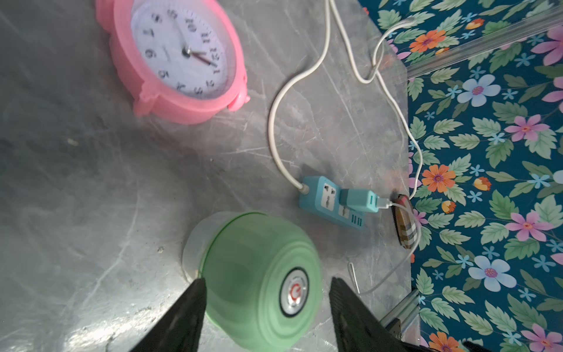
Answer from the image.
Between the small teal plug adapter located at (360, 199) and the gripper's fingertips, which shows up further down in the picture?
The gripper's fingertips.
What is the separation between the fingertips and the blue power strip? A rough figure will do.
20 cm.
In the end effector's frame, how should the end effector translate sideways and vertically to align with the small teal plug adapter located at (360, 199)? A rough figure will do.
13 cm to the right / 7 cm down.
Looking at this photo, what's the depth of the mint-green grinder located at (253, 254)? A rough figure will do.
12 cm.
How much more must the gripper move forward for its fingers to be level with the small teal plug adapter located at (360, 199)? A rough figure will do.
19 cm.
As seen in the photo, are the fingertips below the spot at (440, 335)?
No.
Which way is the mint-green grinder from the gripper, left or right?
Left.
